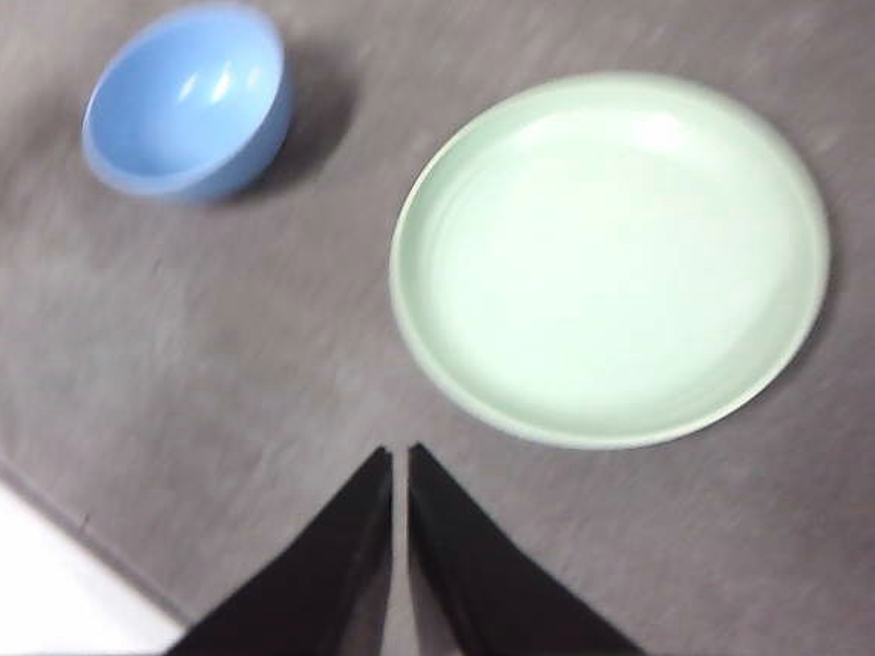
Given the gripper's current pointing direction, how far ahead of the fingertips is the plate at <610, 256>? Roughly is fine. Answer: Around 23 cm to go.
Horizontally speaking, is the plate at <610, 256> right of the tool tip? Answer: yes
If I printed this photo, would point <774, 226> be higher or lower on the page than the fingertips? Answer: Point <774, 226> is higher in the photo.
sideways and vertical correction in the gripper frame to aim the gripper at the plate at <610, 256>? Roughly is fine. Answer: Move the gripper 11 cm to the right and 3 cm down.
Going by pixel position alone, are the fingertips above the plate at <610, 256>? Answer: No.
